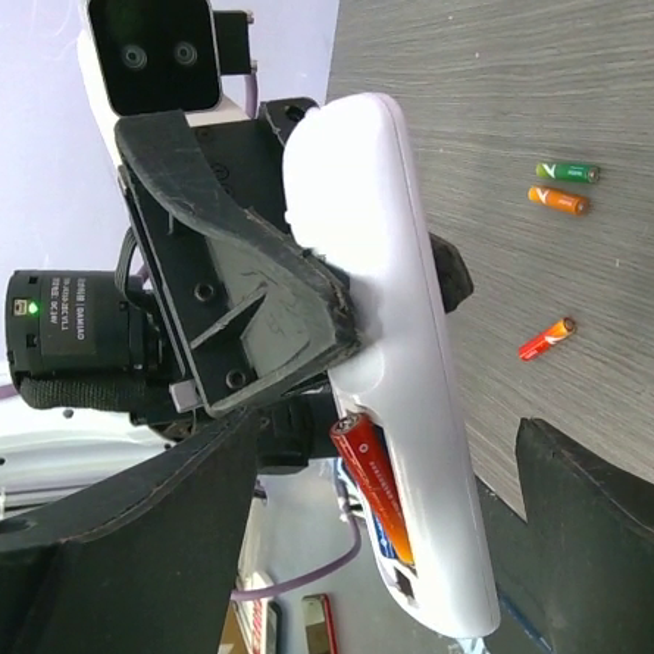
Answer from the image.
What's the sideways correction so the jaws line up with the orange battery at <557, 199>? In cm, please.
Maybe 9.5 centimetres to the right.
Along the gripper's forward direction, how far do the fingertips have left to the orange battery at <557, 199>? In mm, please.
201 millimetres from the fingertips.
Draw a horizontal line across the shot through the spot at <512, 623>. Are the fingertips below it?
No.
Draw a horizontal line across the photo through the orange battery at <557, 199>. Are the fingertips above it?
No.
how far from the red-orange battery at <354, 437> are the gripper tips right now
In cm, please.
Looks like 1.2 centimetres.
